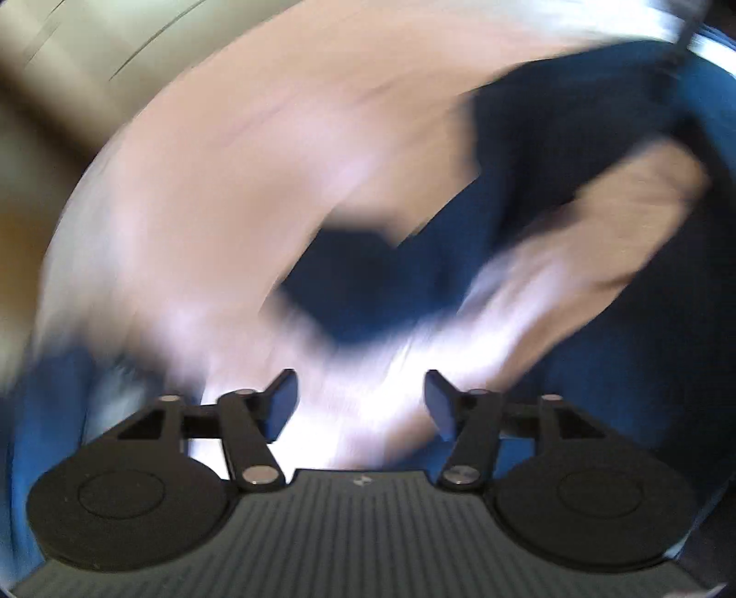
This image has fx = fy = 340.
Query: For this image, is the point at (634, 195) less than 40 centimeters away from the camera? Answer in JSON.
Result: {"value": true}
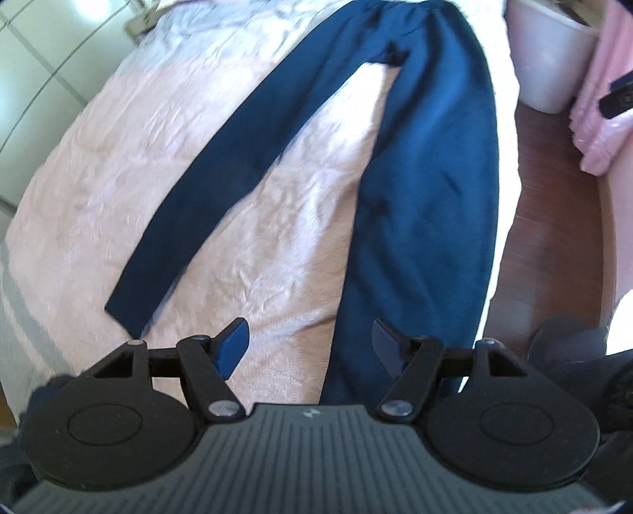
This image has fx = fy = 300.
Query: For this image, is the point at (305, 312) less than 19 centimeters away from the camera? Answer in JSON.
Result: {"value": false}
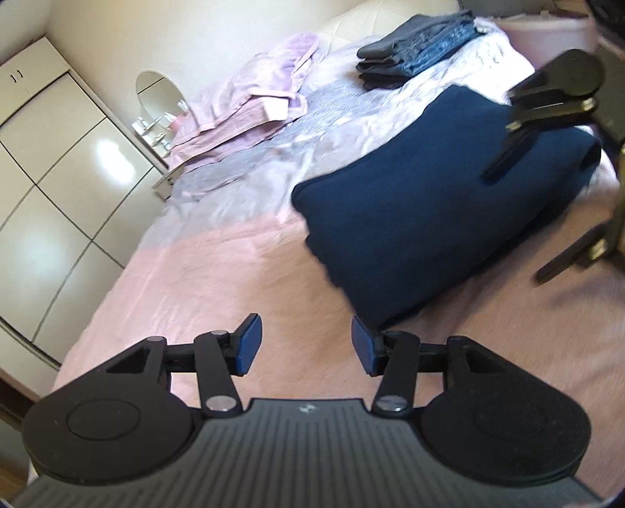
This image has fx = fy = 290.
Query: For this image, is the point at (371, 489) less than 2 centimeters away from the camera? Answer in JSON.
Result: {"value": false}
